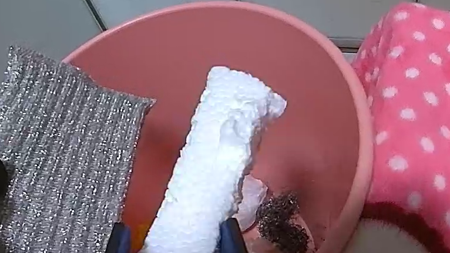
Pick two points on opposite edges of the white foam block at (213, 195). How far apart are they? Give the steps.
Real span ≈ 2.6 cm
Edge pixels: (171, 178), (237, 205)
Span in the image = √((237 - 171)² + (205 - 178)²) = 71 px
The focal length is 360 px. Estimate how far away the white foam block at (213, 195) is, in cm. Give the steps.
Distance = focal length · real span / span in the image = 360 · 2.6 / 71 = 13.2 cm
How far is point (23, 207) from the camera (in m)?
0.149
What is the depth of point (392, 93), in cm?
15.3
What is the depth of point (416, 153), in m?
0.130
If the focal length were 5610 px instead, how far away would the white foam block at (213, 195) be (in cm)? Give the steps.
Distance = focal length · real span / span in the image = 5610 · 2.6 / 71 = 205.4 cm
